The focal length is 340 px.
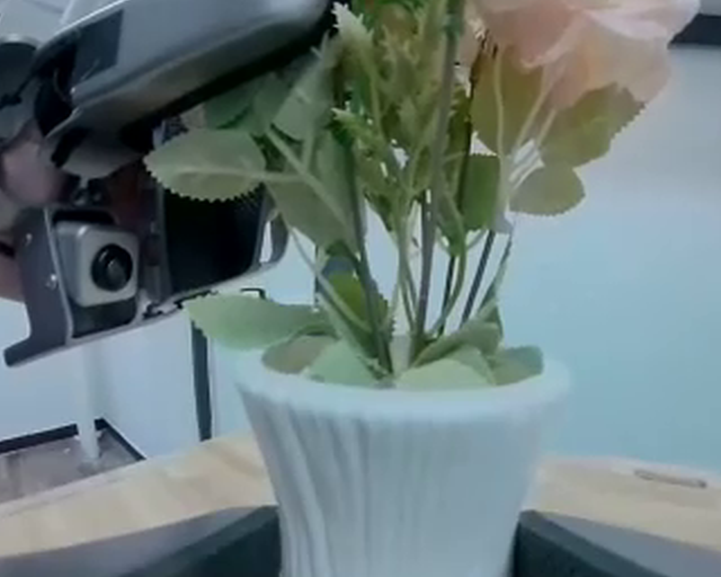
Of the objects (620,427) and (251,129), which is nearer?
(251,129)

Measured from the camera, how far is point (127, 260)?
12.7 centimetres

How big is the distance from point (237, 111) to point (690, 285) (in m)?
0.96

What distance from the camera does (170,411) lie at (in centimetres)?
153.8

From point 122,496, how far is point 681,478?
822 millimetres

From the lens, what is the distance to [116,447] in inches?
69.65

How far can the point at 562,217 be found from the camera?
0.79 meters

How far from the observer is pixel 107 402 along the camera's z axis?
185.2 cm

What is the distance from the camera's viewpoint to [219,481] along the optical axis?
1.353 feet

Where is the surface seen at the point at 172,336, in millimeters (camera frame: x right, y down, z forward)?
(-924, 212, 1564)

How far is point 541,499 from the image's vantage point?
35.3cm

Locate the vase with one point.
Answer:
(393, 544)

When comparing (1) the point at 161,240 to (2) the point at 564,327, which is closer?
(1) the point at 161,240

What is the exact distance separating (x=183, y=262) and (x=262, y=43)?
0.09 metres

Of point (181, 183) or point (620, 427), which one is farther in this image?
point (620, 427)

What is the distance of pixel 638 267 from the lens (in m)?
0.68

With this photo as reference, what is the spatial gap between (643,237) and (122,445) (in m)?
2.65

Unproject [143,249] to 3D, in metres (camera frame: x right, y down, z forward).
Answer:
(-0.092, -0.019, 0.134)
